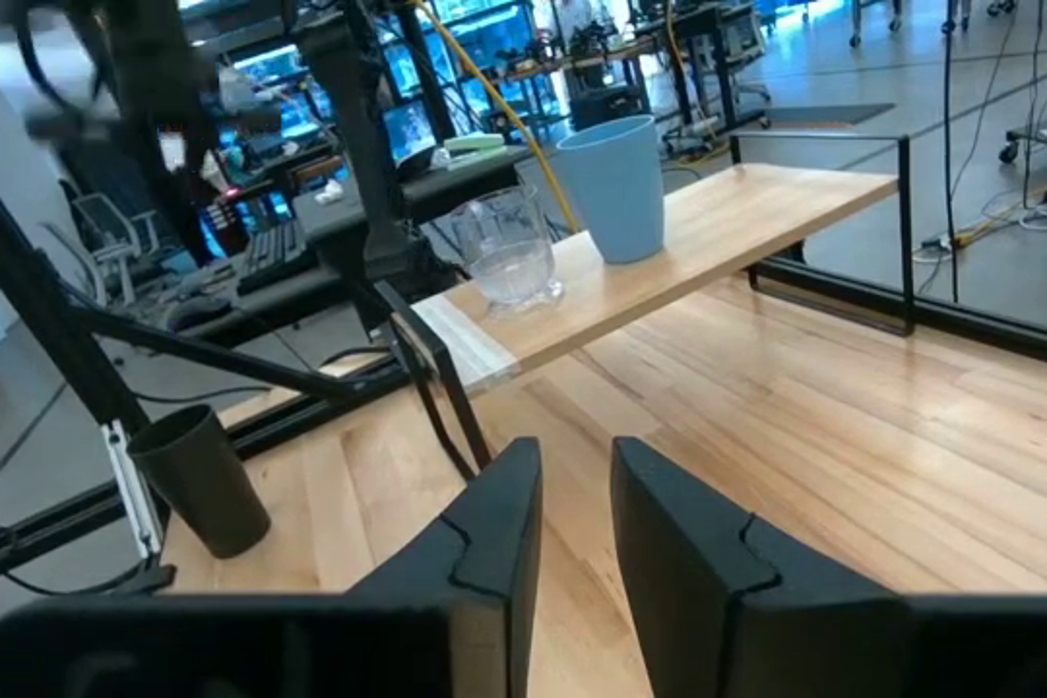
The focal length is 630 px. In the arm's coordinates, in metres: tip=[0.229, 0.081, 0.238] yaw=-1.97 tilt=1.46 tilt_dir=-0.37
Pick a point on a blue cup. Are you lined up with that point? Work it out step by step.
Blue cup: at (603, 165)
Spot straight below the gripper: below the image
Gap right in the image ~ 0.040 m
Gap up in the image ~ 0.402 m
Image right, in the arm's axes = (cos(yaw), sin(yaw)) = (cos(-1.97), sin(-1.97)) = (-0.389, -0.921)
Image up, in the arm's axes = (-sin(yaw), cos(yaw)) = (0.921, -0.389)
Move = gap right * image right + gap up * image up = 0.040 * (-0.389, -0.921) + 0.402 * (0.921, -0.389) = (0.355, -0.193) m
Target = tip + move = (0.229, 0.081) + (0.355, -0.193) = (0.584, -0.112) m
Distance to move = sqrt(0.355**2 + (-0.193)**2) = 0.404 m
Lined up (within 0.02 m)? 0.404 >= 0.02, so no
